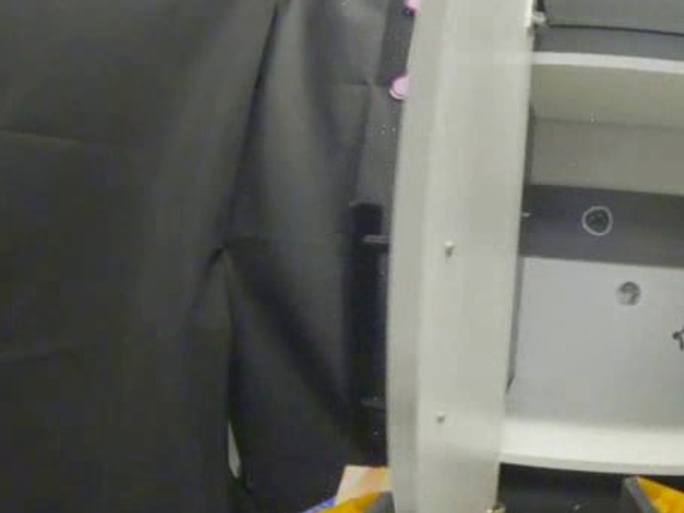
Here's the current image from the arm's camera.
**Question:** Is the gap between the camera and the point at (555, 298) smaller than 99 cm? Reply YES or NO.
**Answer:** YES

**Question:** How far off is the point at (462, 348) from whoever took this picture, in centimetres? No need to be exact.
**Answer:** Maybe 26 cm.

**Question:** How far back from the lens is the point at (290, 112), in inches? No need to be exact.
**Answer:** Depth: 42 in.

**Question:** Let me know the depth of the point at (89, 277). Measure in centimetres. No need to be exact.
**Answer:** The camera is 79 cm from the point at (89, 277).

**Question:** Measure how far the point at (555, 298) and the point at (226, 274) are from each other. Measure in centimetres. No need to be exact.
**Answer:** About 70 cm, straight-line.

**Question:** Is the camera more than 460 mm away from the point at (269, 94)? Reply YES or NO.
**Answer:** YES

